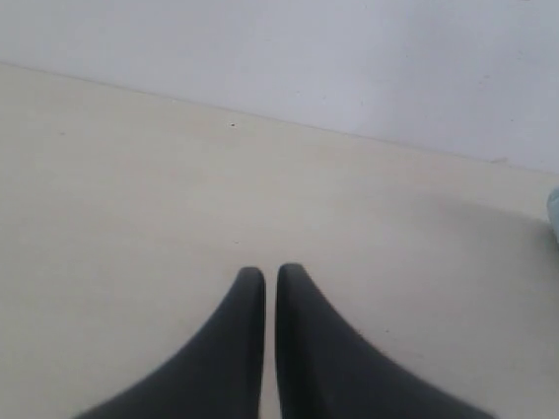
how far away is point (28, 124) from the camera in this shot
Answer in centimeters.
Approximately 53.9 cm.
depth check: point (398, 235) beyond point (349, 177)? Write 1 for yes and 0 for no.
0
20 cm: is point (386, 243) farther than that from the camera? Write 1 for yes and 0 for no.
1
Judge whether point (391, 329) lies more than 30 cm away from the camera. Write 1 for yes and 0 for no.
1
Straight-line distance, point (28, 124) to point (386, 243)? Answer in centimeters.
Approximately 41.1 cm.
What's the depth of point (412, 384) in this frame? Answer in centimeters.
Looks like 6.8 cm.
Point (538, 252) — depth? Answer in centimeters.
It's about 52.2 cm away.
